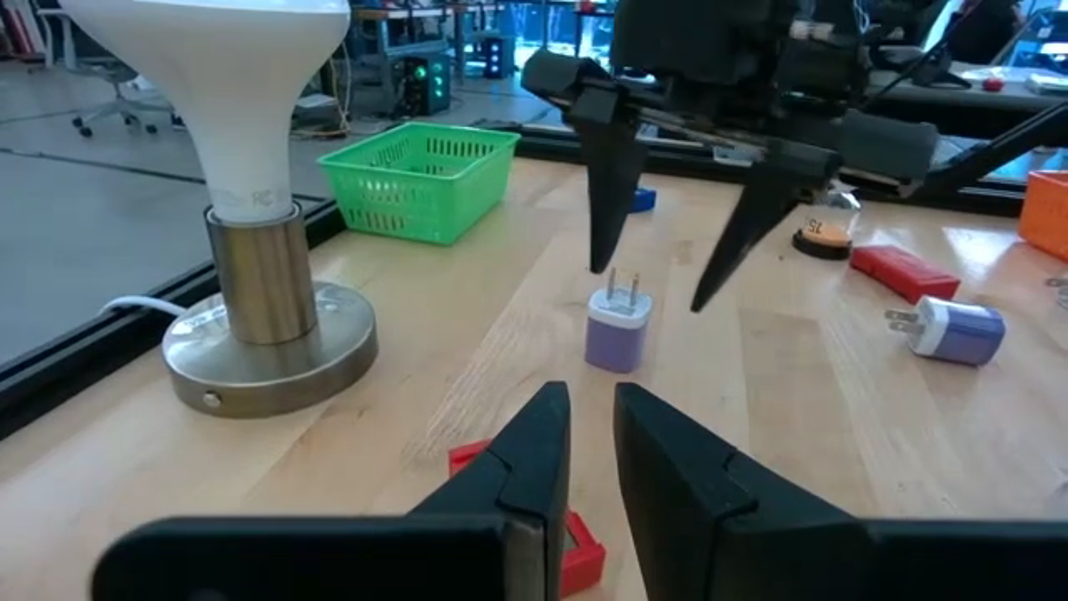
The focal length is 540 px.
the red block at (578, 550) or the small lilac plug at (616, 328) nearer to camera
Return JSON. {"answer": "red block"}
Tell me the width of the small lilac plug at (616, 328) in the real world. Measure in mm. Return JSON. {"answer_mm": 30}
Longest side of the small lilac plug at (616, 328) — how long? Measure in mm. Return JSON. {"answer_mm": 44}
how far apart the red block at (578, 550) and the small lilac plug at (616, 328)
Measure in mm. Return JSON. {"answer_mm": 118}
